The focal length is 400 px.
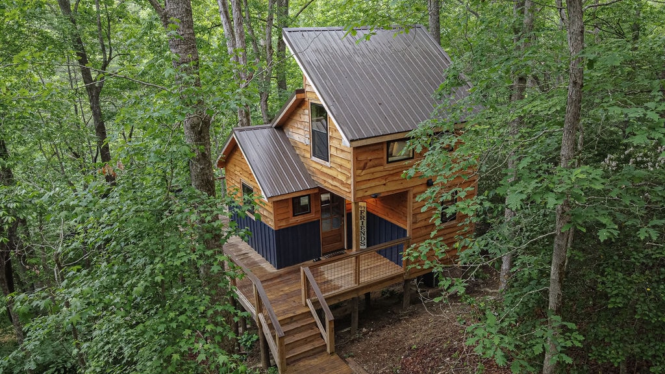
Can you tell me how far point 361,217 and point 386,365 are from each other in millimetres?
4670

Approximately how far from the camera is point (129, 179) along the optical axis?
5.73 metres

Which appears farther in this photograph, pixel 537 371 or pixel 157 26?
pixel 157 26

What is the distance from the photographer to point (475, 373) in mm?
7230

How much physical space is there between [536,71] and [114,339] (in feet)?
24.9

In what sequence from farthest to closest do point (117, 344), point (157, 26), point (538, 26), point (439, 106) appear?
point (157, 26)
point (538, 26)
point (439, 106)
point (117, 344)

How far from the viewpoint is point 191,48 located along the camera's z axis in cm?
631

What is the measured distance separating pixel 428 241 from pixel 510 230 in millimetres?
1198

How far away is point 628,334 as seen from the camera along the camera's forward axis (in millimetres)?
5348

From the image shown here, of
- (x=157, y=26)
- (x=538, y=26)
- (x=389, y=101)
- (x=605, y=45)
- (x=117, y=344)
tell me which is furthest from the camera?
(x=157, y=26)

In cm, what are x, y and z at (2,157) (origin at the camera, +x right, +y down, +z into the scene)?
(-789, -71, 951)

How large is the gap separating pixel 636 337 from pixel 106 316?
289 inches

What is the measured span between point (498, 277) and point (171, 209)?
373 inches

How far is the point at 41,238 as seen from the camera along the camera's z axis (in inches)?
501

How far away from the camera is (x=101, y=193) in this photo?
18.9ft

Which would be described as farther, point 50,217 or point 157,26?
point 157,26

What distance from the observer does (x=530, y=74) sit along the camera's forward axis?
23.0 ft

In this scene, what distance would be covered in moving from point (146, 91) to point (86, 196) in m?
3.30

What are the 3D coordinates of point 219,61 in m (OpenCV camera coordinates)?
(-1.75, -1.95, 6.16)

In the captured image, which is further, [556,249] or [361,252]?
[361,252]

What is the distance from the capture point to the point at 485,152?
6.09m

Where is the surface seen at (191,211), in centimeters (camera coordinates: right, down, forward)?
(-192, 34, 545)

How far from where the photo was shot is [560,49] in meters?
6.41
